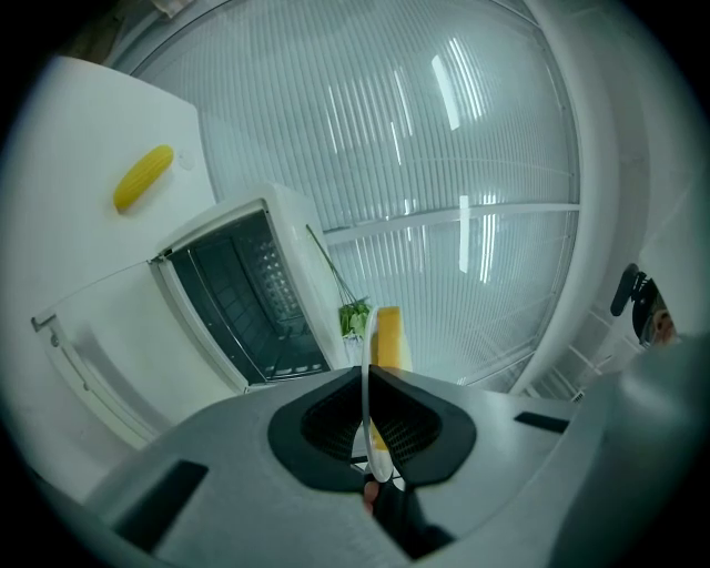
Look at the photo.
plate (x, y): (367,373)
depth reading for the spot at (509,343): 75.8 cm
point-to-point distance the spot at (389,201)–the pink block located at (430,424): not in frame
distance from camera to the spot at (292,366): 32.5 cm
